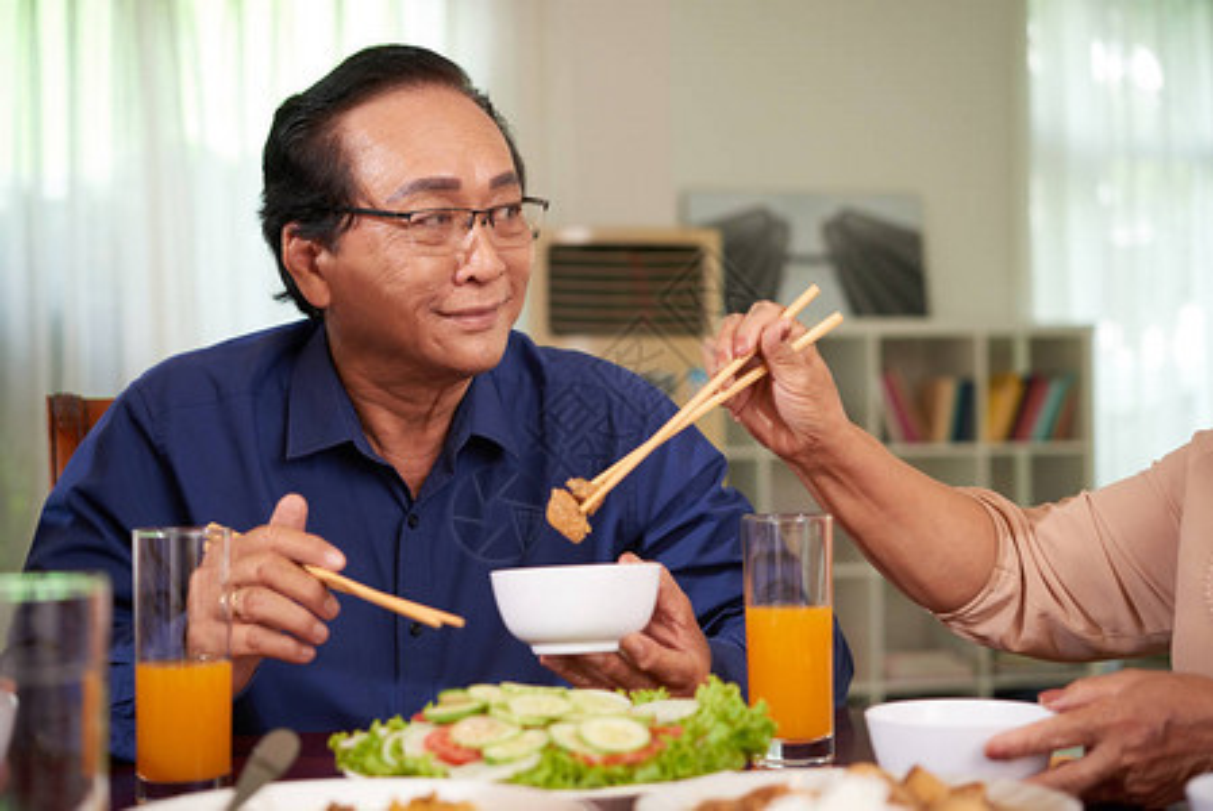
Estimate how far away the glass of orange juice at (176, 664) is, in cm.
113.4
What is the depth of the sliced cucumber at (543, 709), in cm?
108.3
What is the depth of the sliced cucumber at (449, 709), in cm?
110.6
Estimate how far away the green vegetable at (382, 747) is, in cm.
107.6
